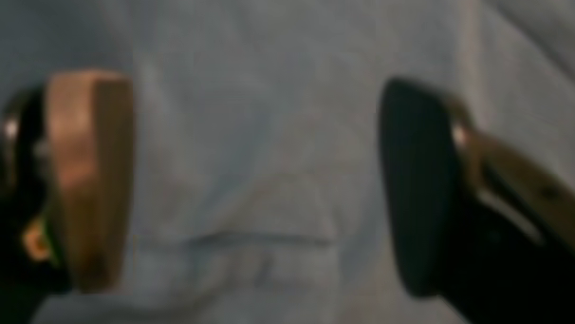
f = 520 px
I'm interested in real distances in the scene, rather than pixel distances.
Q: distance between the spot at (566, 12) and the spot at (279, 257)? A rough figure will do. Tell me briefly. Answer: About 170 mm.
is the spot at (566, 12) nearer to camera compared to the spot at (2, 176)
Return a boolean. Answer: false
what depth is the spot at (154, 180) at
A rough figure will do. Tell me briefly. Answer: About 178 mm.
